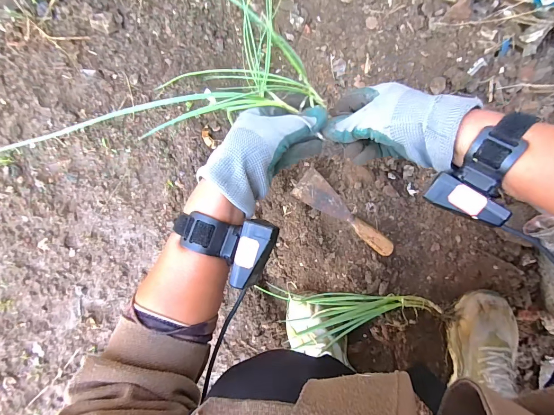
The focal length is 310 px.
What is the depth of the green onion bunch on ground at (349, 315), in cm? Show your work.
Endpoints: (257, 289), (436, 304)
Actual span ~ 31.5 cm
Apparent span = sqrt((436 - 257)**2 + (304 - 289)**2) = 180 px
Distance from the camera = focal length * actual span / apparent span = 310 * 31.5 / 180 = 54.2 cm
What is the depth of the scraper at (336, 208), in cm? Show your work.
Endpoints: (303, 175), (388, 256)
Actual span ~ 20.1 cm
Apparent span = sqrt((388 - 303)**2 + (256 - 175)**2) = 117 px
Distance from the camera = focal length * actual span / apparent span = 310 * 20.1 / 117 = 53.3 cm
